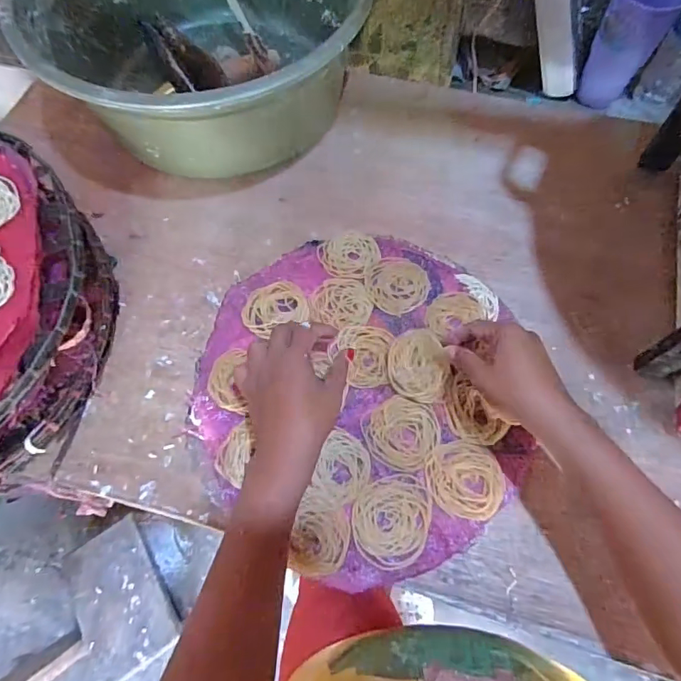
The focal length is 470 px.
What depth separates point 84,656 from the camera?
1.183 meters

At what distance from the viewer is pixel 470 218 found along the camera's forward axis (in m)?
0.578

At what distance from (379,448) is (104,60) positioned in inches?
25.55

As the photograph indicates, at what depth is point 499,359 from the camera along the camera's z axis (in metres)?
0.407

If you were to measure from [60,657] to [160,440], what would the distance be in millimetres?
1002

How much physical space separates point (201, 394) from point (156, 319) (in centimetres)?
11.2

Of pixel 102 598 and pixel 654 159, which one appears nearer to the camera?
pixel 654 159

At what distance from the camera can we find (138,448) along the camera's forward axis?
0.488 meters

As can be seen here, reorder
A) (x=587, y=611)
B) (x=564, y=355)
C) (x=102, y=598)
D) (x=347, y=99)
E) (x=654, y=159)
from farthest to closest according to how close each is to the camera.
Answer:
(x=102, y=598), (x=347, y=99), (x=654, y=159), (x=564, y=355), (x=587, y=611)

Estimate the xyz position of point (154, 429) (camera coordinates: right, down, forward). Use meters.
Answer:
(-0.193, 0.090, 0.496)

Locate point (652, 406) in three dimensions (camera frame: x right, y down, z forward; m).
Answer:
(0.329, 0.068, 0.497)

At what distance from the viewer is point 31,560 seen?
4.370ft

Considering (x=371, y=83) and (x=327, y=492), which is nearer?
(x=327, y=492)

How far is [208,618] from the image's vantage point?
35.5cm

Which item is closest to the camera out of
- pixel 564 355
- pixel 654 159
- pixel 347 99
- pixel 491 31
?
pixel 564 355

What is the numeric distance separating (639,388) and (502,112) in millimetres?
424

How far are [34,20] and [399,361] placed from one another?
576 millimetres

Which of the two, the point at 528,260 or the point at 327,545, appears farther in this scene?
the point at 528,260

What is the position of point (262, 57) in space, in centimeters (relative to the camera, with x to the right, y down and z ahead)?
(-11.3, -41.0, 63.8)

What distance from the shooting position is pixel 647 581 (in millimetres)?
346

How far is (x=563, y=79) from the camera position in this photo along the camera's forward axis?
70.3 centimetres

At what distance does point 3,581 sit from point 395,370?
4.642 ft

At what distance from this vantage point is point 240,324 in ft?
1.713
